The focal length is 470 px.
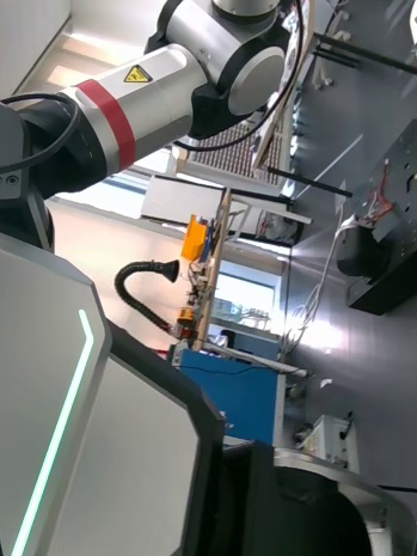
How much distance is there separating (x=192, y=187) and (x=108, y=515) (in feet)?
12.80

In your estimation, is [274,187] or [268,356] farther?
[274,187]

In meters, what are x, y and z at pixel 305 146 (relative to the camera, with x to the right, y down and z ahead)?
(0.915, -1.241, 4.479)

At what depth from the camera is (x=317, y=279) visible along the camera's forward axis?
318.1 centimetres

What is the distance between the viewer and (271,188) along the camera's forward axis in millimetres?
4036

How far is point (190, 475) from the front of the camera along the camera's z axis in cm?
32.3

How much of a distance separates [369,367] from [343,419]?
0.988 feet

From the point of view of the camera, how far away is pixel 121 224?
4.10 meters

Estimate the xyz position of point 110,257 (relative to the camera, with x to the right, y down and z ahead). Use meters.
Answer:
(-0.813, -0.167, 3.926)

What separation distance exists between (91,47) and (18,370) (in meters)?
5.18

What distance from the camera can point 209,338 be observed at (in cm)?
341.9

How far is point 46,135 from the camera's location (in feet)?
1.32

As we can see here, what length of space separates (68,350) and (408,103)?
270.1 centimetres

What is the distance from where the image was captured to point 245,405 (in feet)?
8.96

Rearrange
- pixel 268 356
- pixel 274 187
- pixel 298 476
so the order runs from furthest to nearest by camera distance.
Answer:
pixel 274 187 > pixel 268 356 > pixel 298 476

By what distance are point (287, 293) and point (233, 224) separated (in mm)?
756

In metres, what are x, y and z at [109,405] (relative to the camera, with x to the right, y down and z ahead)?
(-0.064, 0.083, 0.302)

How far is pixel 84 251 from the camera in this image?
3.91 m

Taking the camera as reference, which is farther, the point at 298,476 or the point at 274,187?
the point at 274,187

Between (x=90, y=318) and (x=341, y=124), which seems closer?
(x=90, y=318)

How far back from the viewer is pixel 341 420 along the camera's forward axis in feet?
7.09

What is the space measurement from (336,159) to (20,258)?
11.424ft

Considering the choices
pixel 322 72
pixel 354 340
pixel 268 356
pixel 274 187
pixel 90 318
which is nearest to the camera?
pixel 90 318
